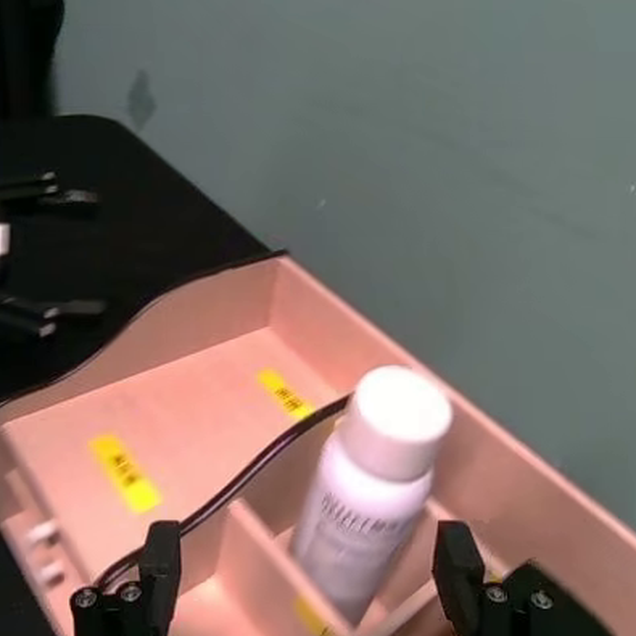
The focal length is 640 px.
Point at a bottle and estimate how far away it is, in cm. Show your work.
Location: (374, 475)
Edge pixels: (318, 467), (418, 515)
Apparent span = sqrt((418 - 318)^2 + (515 - 467)^2) = 111 px
Actual span: about 4.0 cm
Depth = focal length * actual span / apparent span = 640 * 4.0 / 111 = 23.1 cm
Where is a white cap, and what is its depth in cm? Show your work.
Location: (396, 422)
Edge pixels: (372, 473), (418, 375)
Apparent span = sqrt((418 - 372)^2 + (473 - 375)^2) = 108 px
Actual span: about 3.8 cm
Depth = focal length * actual span / apparent span = 640 * 3.8 / 108 = 22.5 cm
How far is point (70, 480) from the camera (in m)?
0.297
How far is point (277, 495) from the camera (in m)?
0.304
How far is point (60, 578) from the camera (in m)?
0.330
